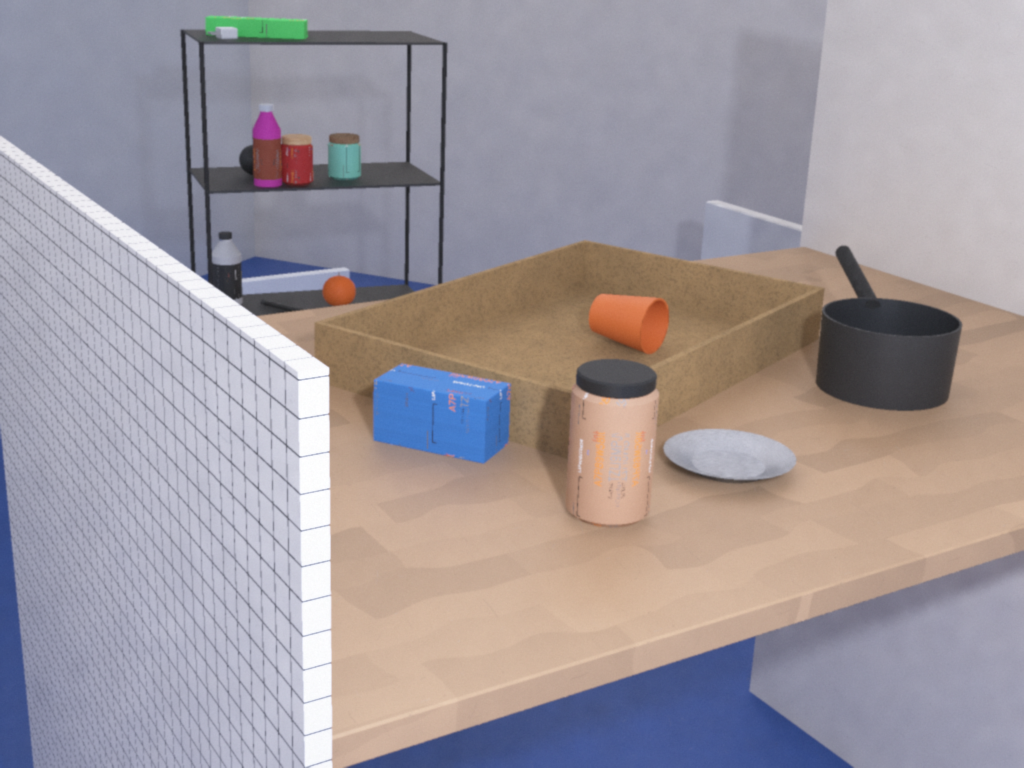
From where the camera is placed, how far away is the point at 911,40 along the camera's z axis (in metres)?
2.14

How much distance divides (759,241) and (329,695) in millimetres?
2834

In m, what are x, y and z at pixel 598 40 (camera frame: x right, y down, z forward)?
(0.325, -1.291, 4.995)

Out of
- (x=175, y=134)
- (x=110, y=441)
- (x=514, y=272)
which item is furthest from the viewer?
(x=175, y=134)

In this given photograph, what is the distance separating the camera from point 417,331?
1.77m

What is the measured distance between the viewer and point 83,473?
1373mm

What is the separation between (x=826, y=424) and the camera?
156.1 cm

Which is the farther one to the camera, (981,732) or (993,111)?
(981,732)

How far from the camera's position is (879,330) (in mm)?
1750

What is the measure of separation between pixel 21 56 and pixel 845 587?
4013 millimetres

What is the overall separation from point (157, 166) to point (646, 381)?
4.33 m

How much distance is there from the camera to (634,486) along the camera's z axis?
1.26 meters

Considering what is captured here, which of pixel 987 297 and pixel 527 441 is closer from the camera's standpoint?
pixel 527 441

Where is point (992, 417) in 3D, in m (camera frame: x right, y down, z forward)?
(0.580, 0.040, 1.605)

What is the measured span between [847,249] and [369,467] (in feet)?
2.73

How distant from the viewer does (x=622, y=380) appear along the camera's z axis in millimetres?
1235

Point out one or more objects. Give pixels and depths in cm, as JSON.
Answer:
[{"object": "box", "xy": [442, 412], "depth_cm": 141.2}, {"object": "pot", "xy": [885, 357], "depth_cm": 159.3}]

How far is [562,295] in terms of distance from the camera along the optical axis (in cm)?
203.3
